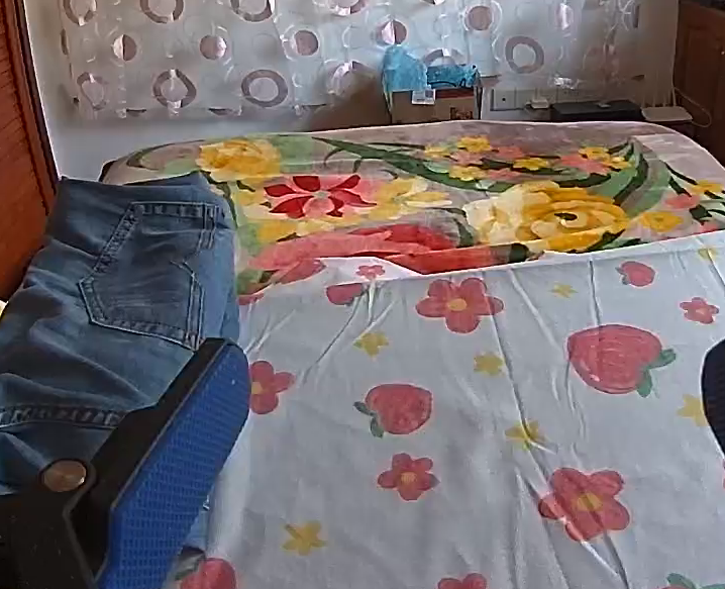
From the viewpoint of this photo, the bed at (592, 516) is 0.31m away.
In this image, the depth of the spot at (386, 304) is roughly 0.49m.
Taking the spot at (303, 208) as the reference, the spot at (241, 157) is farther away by 0.20m.
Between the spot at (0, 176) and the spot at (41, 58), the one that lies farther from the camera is the spot at (41, 58).
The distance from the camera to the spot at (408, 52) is 1.89m.
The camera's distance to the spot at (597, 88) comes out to 1.94m.
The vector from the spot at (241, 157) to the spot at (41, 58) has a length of 1.10m.
